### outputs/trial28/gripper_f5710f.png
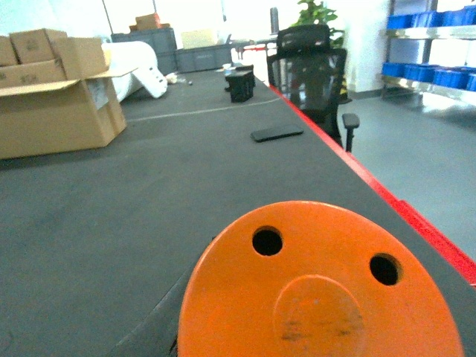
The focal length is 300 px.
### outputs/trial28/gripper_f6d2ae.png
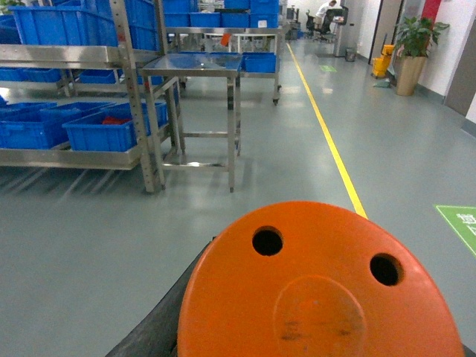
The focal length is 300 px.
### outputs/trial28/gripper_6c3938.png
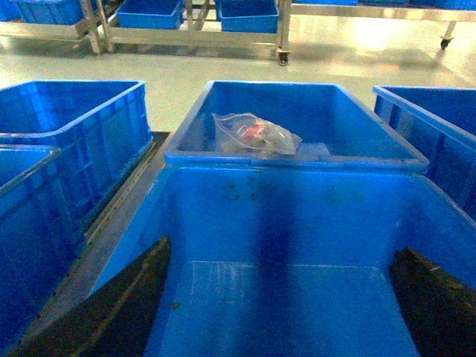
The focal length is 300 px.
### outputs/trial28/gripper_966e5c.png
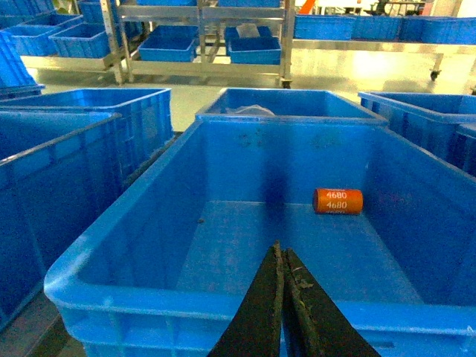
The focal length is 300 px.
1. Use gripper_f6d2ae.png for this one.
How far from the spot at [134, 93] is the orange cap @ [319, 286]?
Approximately 1.740 m
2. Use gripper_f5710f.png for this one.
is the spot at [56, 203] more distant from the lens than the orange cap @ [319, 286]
Yes
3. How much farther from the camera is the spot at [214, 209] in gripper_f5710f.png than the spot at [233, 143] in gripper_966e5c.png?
0.131 m
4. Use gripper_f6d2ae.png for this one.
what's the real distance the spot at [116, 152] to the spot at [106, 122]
Approximately 0.448 m
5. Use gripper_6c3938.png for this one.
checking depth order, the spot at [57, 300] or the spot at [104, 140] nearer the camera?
The spot at [57, 300]
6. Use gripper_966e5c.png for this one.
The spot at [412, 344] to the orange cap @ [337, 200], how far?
Approximately 0.392 m
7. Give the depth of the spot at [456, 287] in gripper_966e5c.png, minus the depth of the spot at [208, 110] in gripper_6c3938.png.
-0.404 m
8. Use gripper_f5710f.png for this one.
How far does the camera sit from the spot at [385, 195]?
Approximately 0.633 m
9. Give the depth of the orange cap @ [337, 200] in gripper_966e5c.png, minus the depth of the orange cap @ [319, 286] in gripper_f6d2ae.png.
0.444 m
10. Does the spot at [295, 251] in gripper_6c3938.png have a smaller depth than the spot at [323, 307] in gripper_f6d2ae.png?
No
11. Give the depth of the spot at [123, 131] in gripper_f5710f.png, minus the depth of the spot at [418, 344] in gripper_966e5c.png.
1.158 m
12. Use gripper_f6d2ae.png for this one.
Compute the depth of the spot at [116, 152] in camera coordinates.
Approximately 1.693 m
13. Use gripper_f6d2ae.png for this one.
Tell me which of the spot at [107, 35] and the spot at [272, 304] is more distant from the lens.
The spot at [107, 35]
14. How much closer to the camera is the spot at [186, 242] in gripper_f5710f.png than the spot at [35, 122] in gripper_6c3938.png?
0.234 m
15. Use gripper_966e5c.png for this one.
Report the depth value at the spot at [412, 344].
Approximately 0.138 m
